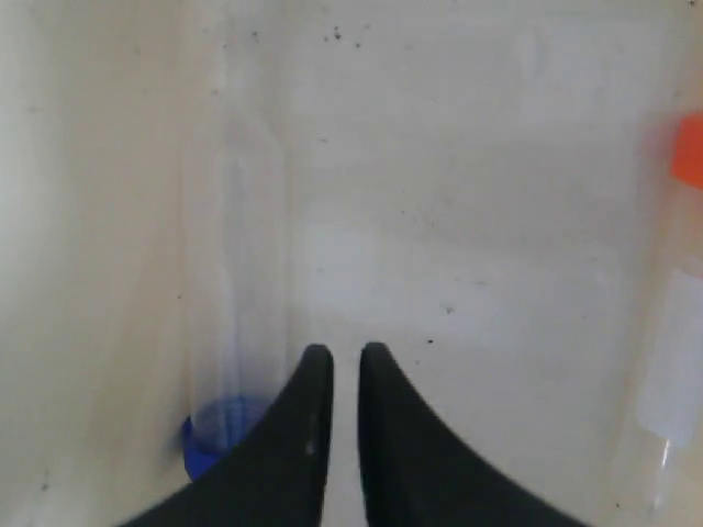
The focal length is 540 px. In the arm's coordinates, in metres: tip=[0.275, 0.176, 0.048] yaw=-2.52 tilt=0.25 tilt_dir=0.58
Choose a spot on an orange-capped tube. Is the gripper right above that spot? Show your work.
Orange-capped tube: pixel (657, 466)
Where the gripper would land: (382, 300)
Gap right in the image ≈ 0.081 m
Gap up in the image ≈ -0.038 m
Image right, in the arm's axes = (cos(yaw), sin(yaw)) = (cos(-2.52), sin(-2.52)) = (-0.813, -0.582)
Image up, in the arm's axes = (-sin(yaw), cos(yaw)) = (0.582, -0.813)
Move = gap right · image right + gap up · image up = 0.081 · (-0.813, -0.582) + (-0.038) · (0.582, -0.813) = (-0.088, -0.016) m
Goal = tip + move = (0.275, 0.176) + (-0.088, -0.016) = (0.187, 0.160) m
Length of the move = √((-0.088)² + (-0.016)²) = 0.089 m
Lined up (within 0.02 m)? 0.089 ≥ 0.02, so no
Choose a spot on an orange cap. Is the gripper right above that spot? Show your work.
Orange cap: pixel (687, 165)
Where the gripper would land: (382, 300)
Gap right in the image ≈ 0.068 m
Gap up in the image ≈ 0.047 m
Image right, in the arm's axes = (cos(yaw), sin(yaw)) = (cos(-2.52), sin(-2.52)) = (-0.813, -0.582)
Image up, in the arm's axes = (-sin(yaw), cos(yaw)) = (0.582, -0.813)
Move = gap right · image right + gap up · image up = 0.068 · (-0.813, -0.582) + 0.047 · (0.582, -0.813) = (-0.028, -0.078) m
Goal = tip + move = (0.275, 0.176) + (-0.028, -0.078) = (0.247, 0.098) m
Length of the move = √((-0.028)² + (-0.078)²) = 0.083 m
Lined up (within 0.02 m)? 0.083 ≥ 0.02, so no
